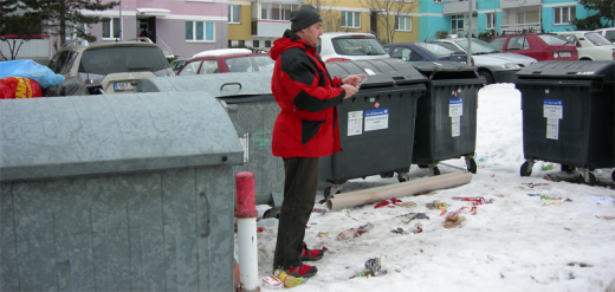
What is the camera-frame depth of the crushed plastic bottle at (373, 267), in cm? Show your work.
Edge pixels: (372, 257), (372, 276)
Real size across the line of sight ≈ 12.4 cm
Size in pixels = 276 - 257 = 19 px
Focal length ≈ 580 px
Distance from the camera = focal length · real size / size in pixels = 580 · 12.4 / 19 = 378.5 cm
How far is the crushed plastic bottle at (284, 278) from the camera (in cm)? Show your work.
Edge pixels: (277, 269), (294, 287)
Real size across the line of sight ≈ 16.1 cm
Size in pixels = √((294 - 277)² + (287 - 269)²) = 25 px
Distance from the camera = focal length · real size / size in pixels = 580 · 16.1 / 25 = 373.5 cm
